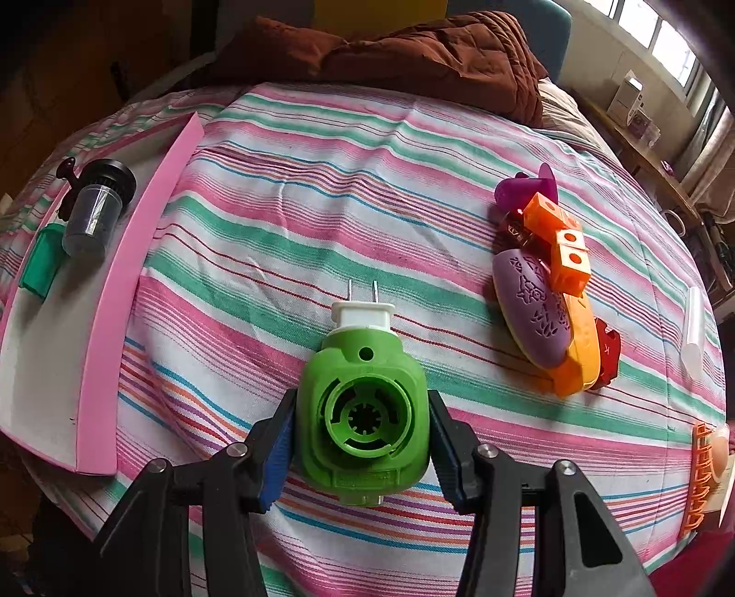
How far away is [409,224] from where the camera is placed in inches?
6.81

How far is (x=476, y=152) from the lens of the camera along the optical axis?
220mm

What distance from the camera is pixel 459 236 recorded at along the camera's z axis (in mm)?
174

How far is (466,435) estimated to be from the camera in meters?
0.083

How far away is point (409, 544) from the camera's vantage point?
0.315ft

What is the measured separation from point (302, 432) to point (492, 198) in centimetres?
21.4

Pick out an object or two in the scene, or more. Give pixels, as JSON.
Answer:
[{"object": "white tube", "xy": [694, 331]}]

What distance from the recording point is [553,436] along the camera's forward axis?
122 mm

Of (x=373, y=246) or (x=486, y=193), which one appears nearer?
(x=373, y=246)

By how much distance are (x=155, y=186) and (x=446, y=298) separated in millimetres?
204

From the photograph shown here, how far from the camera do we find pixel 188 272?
137 mm

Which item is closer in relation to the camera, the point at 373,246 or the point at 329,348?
the point at 329,348

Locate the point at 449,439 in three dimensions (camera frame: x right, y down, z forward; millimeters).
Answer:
(28, 38, 81)

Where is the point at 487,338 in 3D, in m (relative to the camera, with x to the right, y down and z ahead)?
(0.069, 0.010, 0.144)

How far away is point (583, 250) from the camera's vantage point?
11.9 centimetres

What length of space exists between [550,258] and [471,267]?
2.22 inches

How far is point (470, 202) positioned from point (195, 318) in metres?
0.199

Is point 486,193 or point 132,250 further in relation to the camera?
point 486,193
